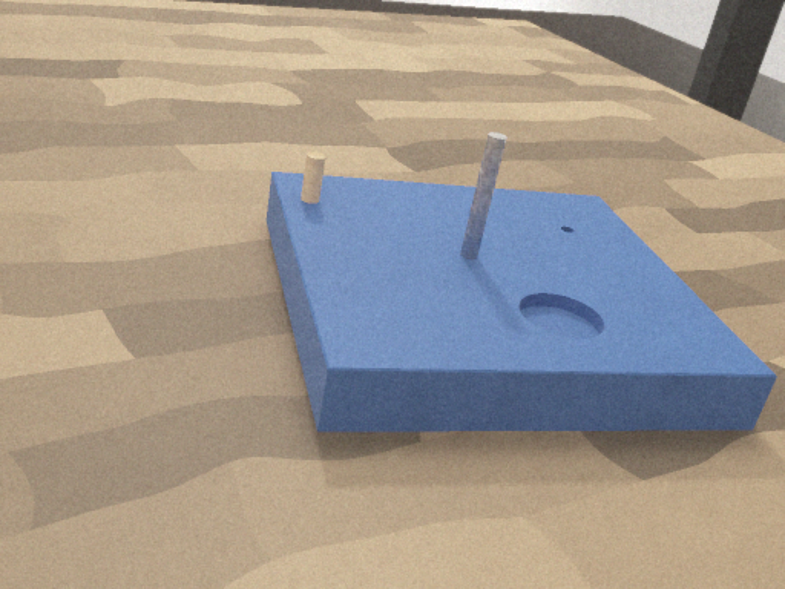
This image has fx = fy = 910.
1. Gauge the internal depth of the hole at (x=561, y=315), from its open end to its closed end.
0.005m
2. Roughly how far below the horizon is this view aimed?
28 degrees
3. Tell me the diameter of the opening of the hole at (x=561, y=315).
0.026m
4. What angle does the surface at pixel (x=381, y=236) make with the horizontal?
0 degrees
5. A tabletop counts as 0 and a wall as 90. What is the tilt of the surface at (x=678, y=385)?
90 degrees
